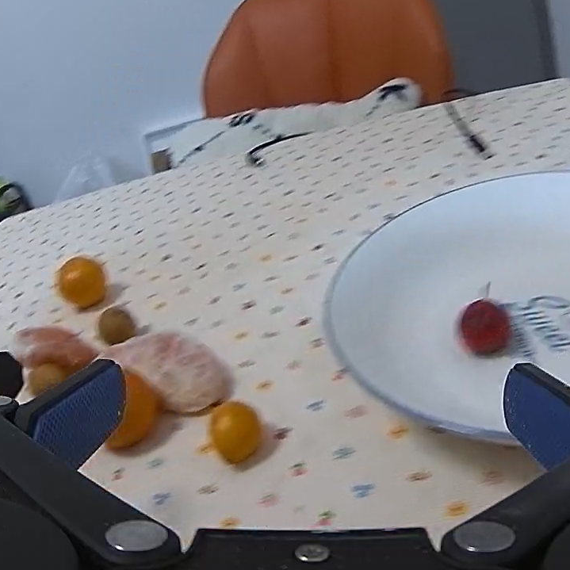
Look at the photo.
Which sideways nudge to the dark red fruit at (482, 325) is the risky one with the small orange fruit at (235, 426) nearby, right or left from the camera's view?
Left
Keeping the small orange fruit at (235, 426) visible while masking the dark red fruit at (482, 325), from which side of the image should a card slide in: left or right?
Right
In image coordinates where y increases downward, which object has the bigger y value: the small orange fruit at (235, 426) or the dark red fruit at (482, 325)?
The small orange fruit
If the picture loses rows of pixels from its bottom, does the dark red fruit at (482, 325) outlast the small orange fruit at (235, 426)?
Yes
